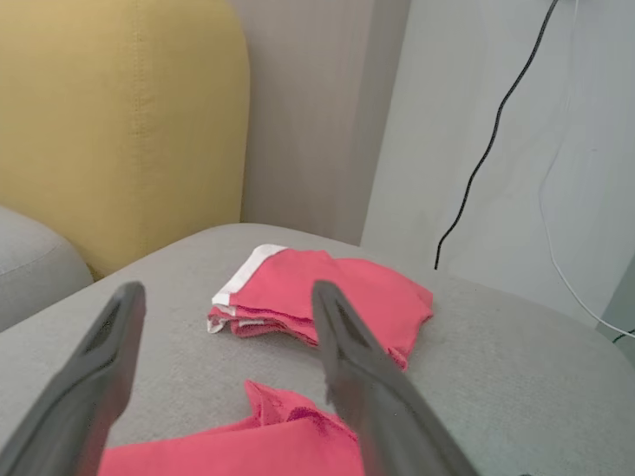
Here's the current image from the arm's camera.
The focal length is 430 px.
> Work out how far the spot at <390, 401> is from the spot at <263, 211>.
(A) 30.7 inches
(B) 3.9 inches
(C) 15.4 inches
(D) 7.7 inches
A
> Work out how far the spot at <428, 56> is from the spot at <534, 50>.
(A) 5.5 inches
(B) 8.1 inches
A
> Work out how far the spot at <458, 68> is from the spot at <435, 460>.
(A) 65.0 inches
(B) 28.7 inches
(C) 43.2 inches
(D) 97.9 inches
B
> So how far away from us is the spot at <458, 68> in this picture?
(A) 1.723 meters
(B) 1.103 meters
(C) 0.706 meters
C
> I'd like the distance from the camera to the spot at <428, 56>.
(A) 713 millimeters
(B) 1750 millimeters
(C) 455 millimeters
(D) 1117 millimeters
A
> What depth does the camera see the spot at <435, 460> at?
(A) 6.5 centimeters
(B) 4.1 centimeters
A
